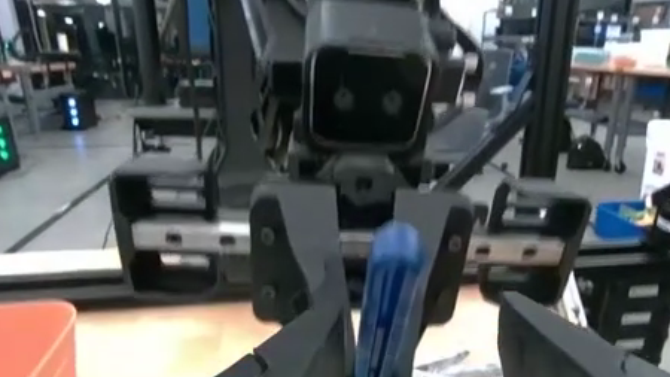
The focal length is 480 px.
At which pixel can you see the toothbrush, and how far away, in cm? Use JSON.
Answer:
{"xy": [384, 310], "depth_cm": 9.7}

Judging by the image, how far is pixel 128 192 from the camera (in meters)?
0.193

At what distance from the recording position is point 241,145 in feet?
1.752

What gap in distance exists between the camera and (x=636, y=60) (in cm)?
375.8

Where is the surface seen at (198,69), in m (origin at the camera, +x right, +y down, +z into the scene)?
(-0.294, -0.258, 1.103)

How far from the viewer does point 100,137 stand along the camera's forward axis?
5.547 m

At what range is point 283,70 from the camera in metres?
0.285

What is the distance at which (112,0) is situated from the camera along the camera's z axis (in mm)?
5206

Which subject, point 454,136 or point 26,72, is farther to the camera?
point 26,72

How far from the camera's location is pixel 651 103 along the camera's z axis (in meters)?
4.075

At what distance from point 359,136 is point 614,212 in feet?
9.693

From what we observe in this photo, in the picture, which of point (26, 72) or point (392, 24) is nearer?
point (392, 24)

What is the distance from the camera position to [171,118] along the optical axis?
111.5 cm

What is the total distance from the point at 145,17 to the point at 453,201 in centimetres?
113.8

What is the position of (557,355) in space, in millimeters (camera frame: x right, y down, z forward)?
(35, 26, 72)

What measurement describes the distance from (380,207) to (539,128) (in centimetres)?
41.8

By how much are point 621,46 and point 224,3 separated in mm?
4392

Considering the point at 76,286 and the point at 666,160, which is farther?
the point at 666,160
